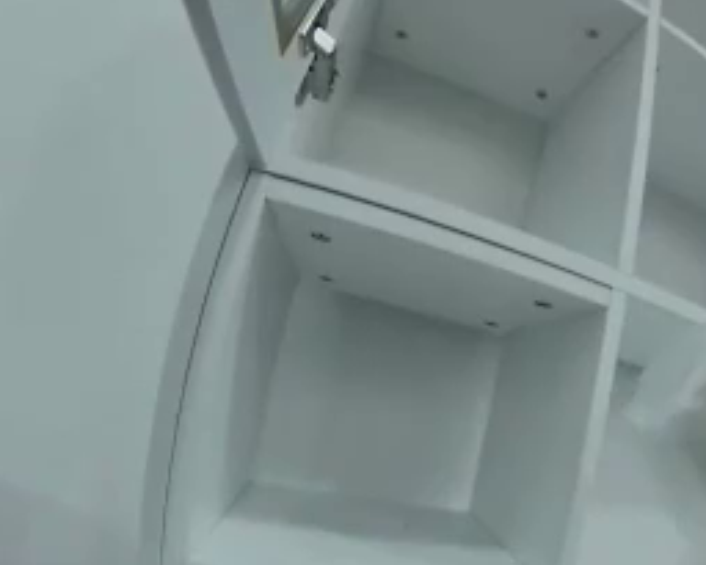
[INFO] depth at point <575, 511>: 0.239 m
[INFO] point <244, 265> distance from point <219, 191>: 0.049 m
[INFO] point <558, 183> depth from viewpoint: 0.458 m
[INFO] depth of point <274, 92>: 0.259 m
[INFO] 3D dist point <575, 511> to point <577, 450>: 0.047 m
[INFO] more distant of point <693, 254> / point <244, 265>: point <693, 254>
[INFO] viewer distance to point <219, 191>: 0.280 m
